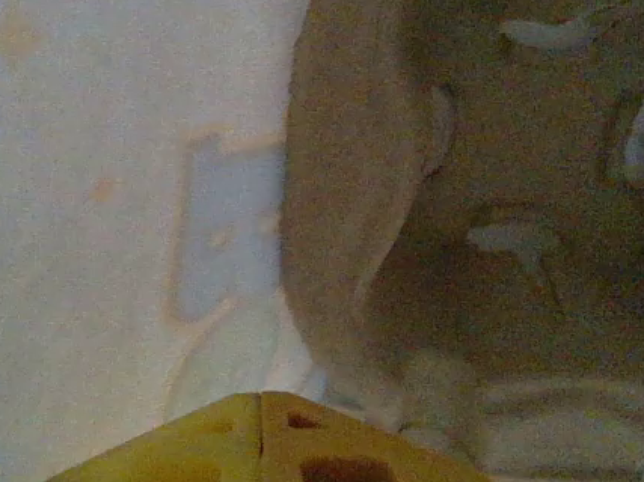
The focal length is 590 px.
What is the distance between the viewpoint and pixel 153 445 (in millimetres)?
73

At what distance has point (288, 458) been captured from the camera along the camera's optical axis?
0.07 metres

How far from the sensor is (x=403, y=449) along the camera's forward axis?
75mm

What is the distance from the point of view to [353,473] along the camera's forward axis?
7.4 cm

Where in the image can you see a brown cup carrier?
[531,142]

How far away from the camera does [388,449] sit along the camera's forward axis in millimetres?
74

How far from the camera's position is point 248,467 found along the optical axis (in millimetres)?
69

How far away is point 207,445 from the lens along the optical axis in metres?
0.07

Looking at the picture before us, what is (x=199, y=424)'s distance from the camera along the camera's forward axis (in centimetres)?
8.0

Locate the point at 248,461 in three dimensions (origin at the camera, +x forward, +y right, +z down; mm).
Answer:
(70, -9, 26)
